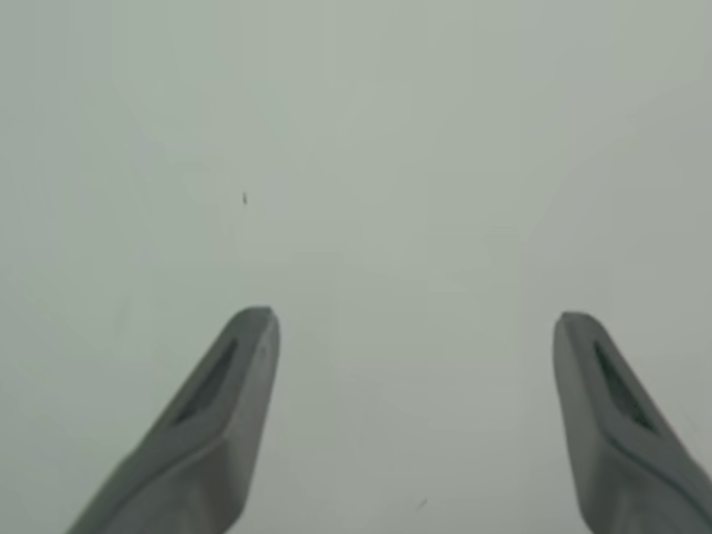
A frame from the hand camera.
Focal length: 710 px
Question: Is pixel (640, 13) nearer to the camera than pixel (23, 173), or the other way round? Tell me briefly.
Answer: Should be pixel (640, 13).

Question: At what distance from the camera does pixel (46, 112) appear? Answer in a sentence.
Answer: I'd estimate 0.408 meters.

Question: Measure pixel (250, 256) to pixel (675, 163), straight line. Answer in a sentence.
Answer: My estimate is 0.236 meters.

